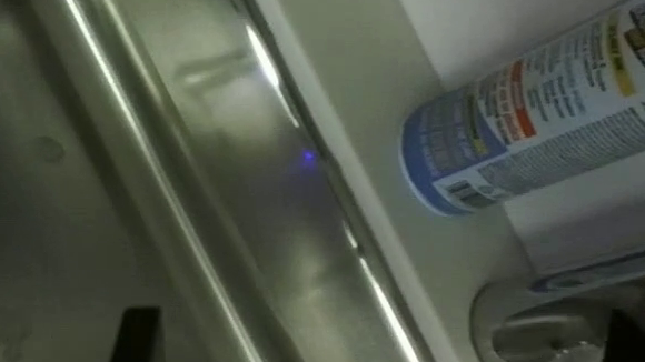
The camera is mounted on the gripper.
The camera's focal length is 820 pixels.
Q: How far back from the lens is the yellow-capped bottle at pixel [599, 82], in cm? Roughly is fine.
A: Around 37 cm.
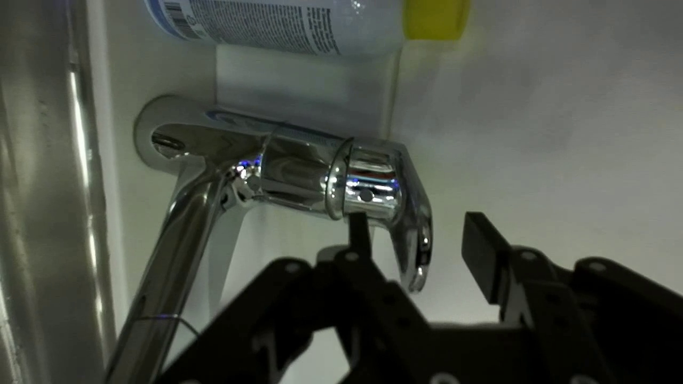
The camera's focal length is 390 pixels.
Q: How far back from the lens is the yellow cap at pixel [435, 18], in cm? Roughly is fine.
A: Around 20 cm.
